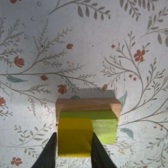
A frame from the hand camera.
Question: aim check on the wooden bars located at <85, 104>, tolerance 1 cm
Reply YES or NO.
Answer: NO.

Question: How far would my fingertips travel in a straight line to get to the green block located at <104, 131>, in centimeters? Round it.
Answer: 3 cm.

